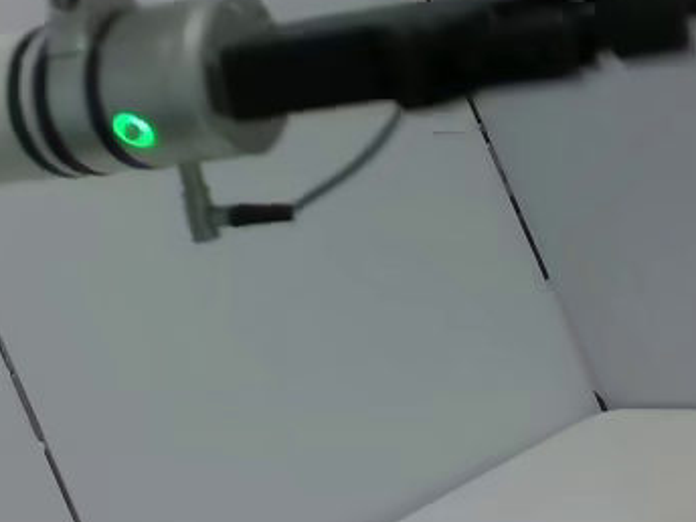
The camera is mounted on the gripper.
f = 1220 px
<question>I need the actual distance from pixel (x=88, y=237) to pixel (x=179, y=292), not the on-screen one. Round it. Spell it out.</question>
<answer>Eight centimetres</answer>
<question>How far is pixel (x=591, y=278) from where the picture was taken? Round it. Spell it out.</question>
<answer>Ninety-two centimetres</answer>
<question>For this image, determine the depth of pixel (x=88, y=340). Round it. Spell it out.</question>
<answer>Eighty-five centimetres</answer>
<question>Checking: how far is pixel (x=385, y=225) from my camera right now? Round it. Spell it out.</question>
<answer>Ninety-three centimetres</answer>
